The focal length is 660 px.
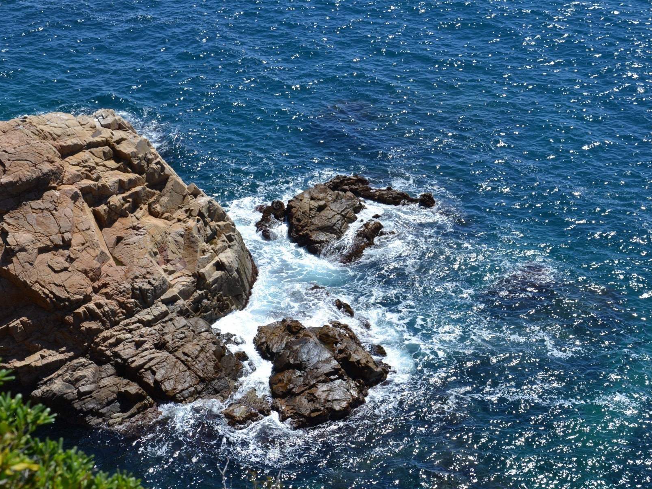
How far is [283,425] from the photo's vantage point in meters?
42.5

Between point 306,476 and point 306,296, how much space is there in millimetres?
17413

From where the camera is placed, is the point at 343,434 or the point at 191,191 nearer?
the point at 343,434

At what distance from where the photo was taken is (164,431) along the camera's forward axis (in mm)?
41385

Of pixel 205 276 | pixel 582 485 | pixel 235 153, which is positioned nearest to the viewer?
pixel 582 485

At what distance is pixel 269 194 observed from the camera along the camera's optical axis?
212ft

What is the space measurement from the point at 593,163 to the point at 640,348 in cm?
2476

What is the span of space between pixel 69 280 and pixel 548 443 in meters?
32.8

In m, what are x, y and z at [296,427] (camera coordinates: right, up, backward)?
(-1.89, -11.86, -42.38)

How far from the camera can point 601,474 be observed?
3999cm

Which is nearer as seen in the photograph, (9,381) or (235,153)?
(9,381)

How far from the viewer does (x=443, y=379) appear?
46532 millimetres

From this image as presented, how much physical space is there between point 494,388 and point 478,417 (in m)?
3.20

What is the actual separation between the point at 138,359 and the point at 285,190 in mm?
26554

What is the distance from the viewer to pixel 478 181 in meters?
66.5

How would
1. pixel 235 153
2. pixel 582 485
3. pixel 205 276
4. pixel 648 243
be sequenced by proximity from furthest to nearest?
pixel 235 153 → pixel 648 243 → pixel 205 276 → pixel 582 485

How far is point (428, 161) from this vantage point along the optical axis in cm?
6956

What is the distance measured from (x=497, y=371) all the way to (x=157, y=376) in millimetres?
23781

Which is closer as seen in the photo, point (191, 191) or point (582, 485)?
point (582, 485)

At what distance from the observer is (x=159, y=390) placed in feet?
142

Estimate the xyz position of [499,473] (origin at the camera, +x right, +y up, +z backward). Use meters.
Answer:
(10.53, -13.87, -39.95)

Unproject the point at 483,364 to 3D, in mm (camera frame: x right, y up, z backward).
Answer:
(11414, -8702, -47753)

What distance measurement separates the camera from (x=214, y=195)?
2518 inches
